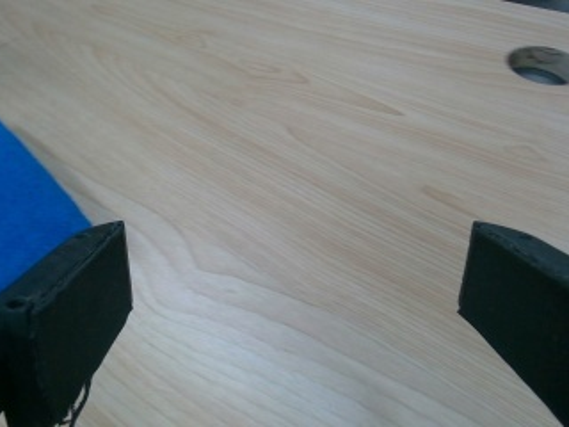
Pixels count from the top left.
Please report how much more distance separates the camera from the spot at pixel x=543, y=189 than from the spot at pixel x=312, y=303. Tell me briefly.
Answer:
Just about 3.7 cm.
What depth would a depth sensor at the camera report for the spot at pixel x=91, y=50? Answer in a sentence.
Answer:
It's roughly 32.1 cm from the lens.
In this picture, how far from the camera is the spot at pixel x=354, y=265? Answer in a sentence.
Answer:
I'd estimate 18.9 cm.
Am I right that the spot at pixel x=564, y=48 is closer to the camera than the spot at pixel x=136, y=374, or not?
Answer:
Nope
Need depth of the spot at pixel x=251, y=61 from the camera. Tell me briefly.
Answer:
Roughly 30.1 cm from the viewpoint.
